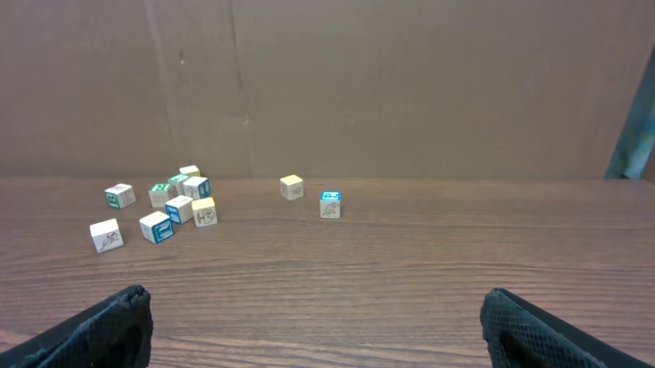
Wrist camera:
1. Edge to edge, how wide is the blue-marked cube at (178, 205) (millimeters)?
36
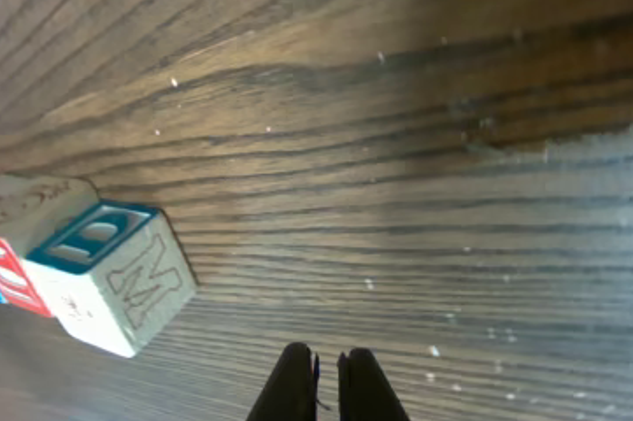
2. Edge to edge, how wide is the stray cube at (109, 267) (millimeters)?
40
